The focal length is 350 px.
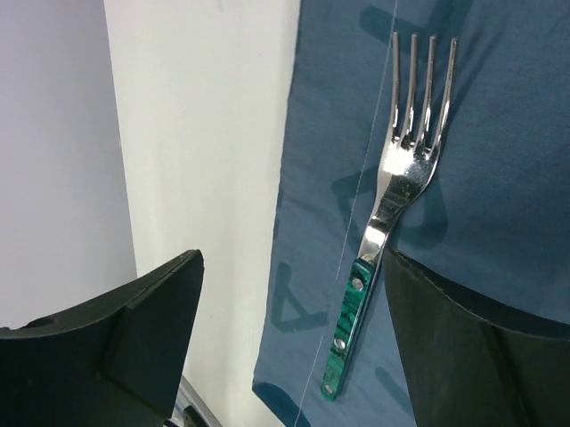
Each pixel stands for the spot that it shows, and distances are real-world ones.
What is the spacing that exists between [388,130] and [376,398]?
149mm

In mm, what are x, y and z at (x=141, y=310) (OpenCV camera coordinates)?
(-39, 26, 91)

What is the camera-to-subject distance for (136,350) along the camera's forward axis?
8.9 cm

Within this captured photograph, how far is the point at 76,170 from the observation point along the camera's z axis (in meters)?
0.424

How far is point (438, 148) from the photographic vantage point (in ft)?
0.436

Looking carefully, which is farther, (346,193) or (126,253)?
(126,253)

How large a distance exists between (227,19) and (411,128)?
0.441ft

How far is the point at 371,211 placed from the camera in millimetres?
164

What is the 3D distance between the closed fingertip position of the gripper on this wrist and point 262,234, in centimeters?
9.0

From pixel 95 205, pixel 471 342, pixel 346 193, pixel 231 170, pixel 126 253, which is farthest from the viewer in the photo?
pixel 126 253

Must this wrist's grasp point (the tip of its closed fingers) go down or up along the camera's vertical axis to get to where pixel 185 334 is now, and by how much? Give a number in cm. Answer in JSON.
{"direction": "down", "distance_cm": 2.5}

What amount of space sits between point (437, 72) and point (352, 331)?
132mm

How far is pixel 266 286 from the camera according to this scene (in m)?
0.250

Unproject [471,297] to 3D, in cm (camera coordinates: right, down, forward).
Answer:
(4.9, 2.2, 9.2)

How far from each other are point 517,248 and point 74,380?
0.136 meters

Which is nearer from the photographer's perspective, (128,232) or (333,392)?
(333,392)

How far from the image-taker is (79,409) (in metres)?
0.069

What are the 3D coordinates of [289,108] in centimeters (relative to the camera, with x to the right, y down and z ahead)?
(0.0, -5.7, 18.6)

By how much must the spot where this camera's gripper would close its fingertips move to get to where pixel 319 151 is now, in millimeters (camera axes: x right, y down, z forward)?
(14, -51, 29)

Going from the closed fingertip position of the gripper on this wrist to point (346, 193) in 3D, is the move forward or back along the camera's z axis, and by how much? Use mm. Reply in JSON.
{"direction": "forward", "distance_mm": 23}

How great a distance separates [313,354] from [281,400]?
0.077 m

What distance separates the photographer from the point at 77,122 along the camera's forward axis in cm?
40.0

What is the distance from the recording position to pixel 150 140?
326 mm

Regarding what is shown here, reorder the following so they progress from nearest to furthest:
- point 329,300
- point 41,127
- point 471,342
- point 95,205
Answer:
point 471,342 < point 329,300 < point 41,127 < point 95,205

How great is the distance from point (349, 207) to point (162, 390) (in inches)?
4.40

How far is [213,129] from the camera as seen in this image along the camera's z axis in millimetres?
245
